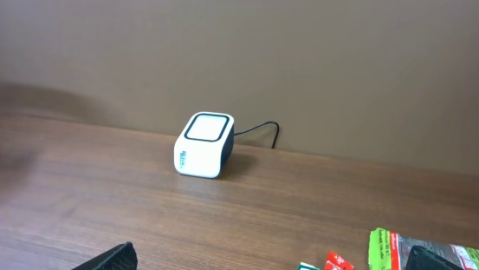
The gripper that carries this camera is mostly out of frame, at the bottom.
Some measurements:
Query: Report the distance the red snack packet lies ahead of the fingertips along the gripper's heading.
Result: 162 mm
Query: Report the horizontal and vertical correction that brings the gripper in line with the red snack packet.
Result: right 74 mm, down 176 mm
